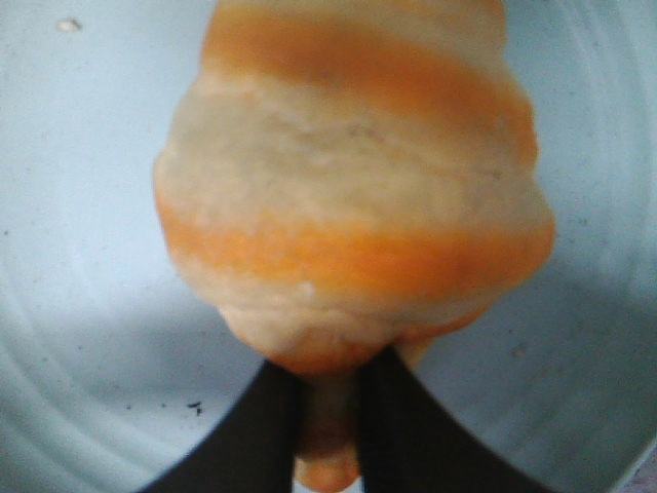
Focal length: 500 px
| d_depth(the spot at pixel (65, 62), the spot at pixel (294, 245)) | 0.032 metres |
| camera depth of the spot at pixel (305, 41) | 0.087 metres |
| measured depth of the spot at pixel (623, 319) | 0.125 metres |
| closer: the spot at pixel (518, 225) or the spot at pixel (517, 338) | The spot at pixel (518, 225) |
| the spot at pixel (201, 90) camera distance | 0.090 metres |
| the spot at pixel (294, 245)–the spot at pixel (623, 319) distance | 0.092 metres |
